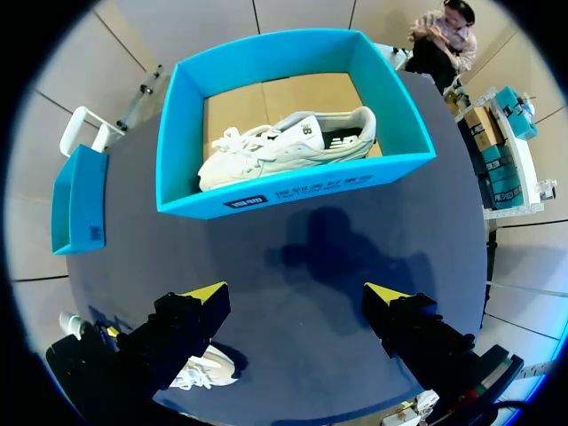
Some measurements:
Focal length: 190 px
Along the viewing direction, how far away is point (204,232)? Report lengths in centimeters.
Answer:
Approximately 32.5 cm
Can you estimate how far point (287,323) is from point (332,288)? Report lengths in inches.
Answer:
Approximately 4.3 in
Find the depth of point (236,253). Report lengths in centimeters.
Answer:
Approximately 32.2 cm
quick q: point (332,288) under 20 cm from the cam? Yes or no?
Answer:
No
